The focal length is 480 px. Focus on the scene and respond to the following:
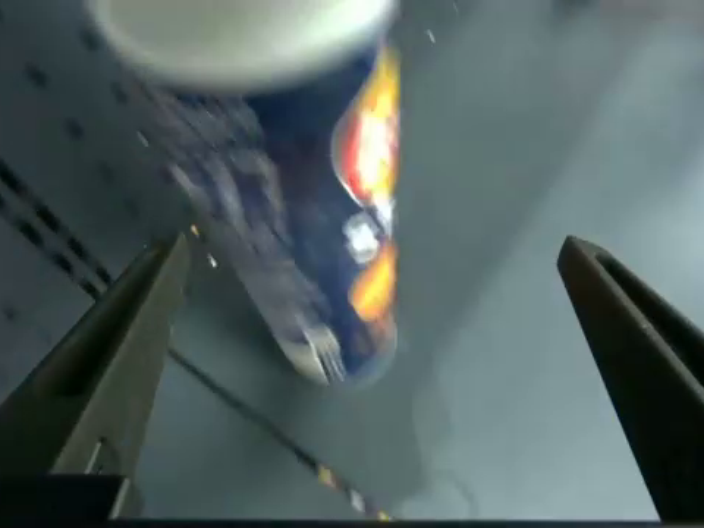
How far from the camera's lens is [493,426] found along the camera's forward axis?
0.824ft

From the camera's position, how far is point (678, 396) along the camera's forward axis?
0.282ft

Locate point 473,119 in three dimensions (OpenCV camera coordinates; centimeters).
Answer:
(9.9, -11.7, 39.5)

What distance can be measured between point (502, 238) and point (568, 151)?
0.327 ft

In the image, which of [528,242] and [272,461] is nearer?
[272,461]

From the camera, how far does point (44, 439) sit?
0.070 metres

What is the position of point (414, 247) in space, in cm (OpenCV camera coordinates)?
(4.2, -1.1, 32.4)

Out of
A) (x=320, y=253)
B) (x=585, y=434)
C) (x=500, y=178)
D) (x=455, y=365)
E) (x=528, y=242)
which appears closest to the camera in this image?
(x=320, y=253)

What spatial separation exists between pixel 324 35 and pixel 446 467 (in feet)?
0.699

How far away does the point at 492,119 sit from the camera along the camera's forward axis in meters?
0.393

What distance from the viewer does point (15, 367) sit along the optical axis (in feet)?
0.718

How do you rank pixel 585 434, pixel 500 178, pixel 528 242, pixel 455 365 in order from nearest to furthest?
pixel 585 434 < pixel 455 365 < pixel 528 242 < pixel 500 178

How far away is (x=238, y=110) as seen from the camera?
0.334 feet

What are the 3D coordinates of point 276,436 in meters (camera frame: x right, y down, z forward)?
(-0.041, 0.094, 0.260)

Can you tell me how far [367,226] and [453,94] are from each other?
30.9cm

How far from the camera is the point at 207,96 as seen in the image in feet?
0.325

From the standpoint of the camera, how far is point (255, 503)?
0.791ft

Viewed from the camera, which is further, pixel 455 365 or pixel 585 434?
pixel 455 365

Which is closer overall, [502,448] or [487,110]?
[502,448]

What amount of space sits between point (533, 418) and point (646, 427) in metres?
0.167

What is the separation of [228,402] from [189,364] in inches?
1.42

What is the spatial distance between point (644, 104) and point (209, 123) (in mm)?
395

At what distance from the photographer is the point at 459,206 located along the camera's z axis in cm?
34.2
